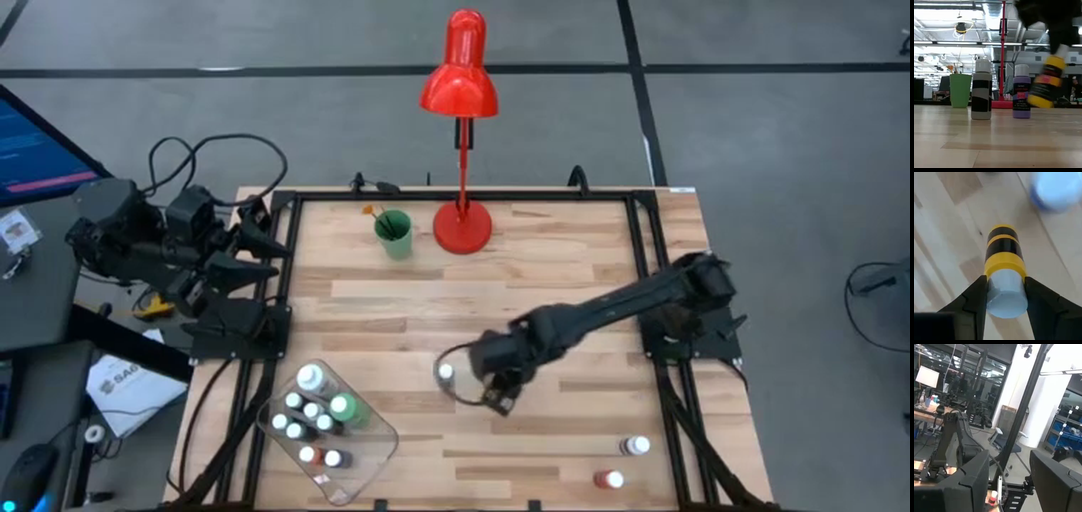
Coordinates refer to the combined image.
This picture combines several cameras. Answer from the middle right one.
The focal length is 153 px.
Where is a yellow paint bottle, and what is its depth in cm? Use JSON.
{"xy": [1003, 260], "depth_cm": 10.1}
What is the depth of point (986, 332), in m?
0.250
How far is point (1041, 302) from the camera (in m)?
0.073
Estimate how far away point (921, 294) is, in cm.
26.2
